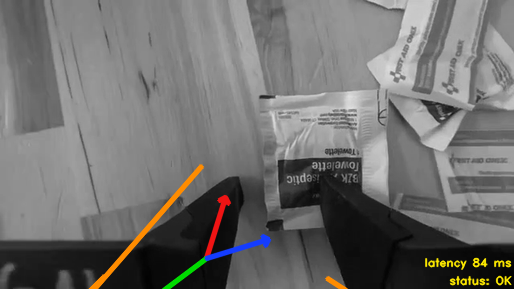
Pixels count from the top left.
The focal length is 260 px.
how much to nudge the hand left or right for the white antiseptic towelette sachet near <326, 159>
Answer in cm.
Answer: right by 1.4
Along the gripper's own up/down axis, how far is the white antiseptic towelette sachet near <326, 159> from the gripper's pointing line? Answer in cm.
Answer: up by 1.9
